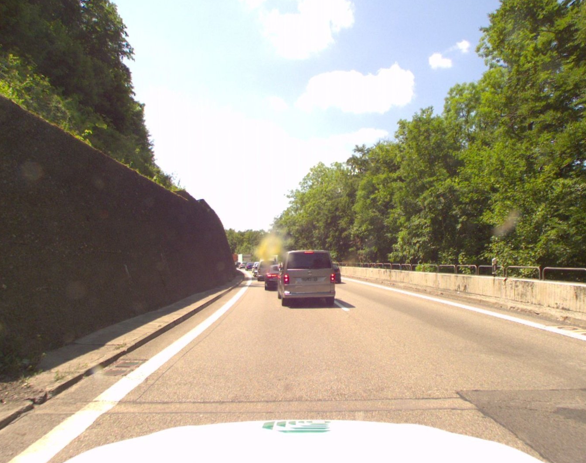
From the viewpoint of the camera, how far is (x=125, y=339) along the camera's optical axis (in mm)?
7798

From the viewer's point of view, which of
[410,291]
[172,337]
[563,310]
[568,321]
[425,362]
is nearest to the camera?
[425,362]

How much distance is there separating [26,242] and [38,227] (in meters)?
0.60

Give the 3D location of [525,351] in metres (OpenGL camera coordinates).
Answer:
(3.88, -1.98, -6.96)

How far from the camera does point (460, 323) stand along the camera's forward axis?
10.1 m

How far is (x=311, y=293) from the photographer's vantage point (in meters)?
13.9

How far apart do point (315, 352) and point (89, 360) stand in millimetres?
3493

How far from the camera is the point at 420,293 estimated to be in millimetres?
18908

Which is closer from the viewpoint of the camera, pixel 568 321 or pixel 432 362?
pixel 432 362

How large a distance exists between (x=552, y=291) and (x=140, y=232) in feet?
40.9

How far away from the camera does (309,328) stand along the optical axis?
959cm

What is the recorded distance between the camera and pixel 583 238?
20.4m

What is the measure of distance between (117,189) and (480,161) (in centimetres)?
2398

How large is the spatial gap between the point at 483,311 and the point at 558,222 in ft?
57.0

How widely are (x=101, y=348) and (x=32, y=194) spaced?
3.20m

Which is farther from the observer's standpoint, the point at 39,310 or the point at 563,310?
the point at 563,310

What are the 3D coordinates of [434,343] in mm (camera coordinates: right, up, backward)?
(2644, -2077, -7801)

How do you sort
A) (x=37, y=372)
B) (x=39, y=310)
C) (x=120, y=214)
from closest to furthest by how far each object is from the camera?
(x=37, y=372), (x=39, y=310), (x=120, y=214)

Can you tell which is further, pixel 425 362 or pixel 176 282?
pixel 176 282

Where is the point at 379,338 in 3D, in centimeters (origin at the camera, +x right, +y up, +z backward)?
(170, -209, -820)

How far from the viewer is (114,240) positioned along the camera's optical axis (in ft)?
36.6

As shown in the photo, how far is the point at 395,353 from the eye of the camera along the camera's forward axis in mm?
6898

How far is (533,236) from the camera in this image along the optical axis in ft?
72.5
